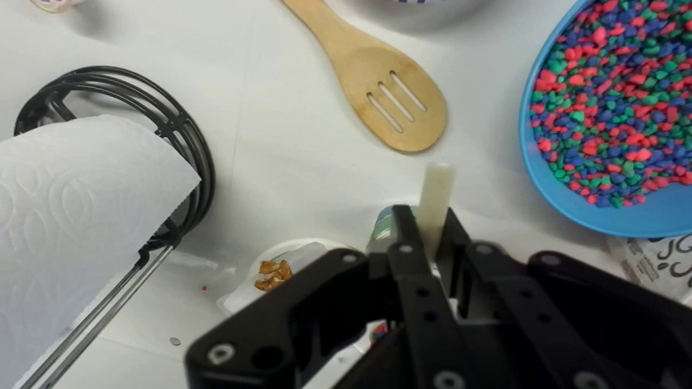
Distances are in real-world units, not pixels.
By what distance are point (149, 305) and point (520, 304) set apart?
1.492ft

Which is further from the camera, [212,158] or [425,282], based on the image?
[212,158]

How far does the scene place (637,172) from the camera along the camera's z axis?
0.268m

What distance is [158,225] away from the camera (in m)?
0.275

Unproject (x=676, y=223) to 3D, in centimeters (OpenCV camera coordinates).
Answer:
(21.6, 1.8, 26.2)

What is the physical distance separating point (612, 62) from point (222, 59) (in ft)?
0.894

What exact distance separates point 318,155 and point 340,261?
0.228m

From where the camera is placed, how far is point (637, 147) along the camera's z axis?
0.269 m

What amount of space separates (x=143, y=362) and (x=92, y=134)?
1.140ft

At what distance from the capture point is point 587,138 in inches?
10.97

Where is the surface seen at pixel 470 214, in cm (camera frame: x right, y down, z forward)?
(10.6, 1.6, 34.5)

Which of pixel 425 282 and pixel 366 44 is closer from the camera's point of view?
pixel 425 282

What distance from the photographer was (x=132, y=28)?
30.9 cm

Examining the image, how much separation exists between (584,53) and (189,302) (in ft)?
1.400

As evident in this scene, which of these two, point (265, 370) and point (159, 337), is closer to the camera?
point (265, 370)

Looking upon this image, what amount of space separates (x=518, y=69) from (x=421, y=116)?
2.99 inches

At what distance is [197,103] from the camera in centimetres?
33.0

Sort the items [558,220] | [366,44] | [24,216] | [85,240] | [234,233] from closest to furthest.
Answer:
1. [24,216]
2. [85,240]
3. [366,44]
4. [558,220]
5. [234,233]

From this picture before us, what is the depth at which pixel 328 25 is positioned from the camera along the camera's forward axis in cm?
28.5

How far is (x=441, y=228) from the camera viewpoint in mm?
152

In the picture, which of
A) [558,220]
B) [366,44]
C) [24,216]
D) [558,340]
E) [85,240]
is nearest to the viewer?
[558,340]

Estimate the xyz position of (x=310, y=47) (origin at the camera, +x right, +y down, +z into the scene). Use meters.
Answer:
(-0.029, -0.112, 0.298)

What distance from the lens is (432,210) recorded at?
0.491 feet
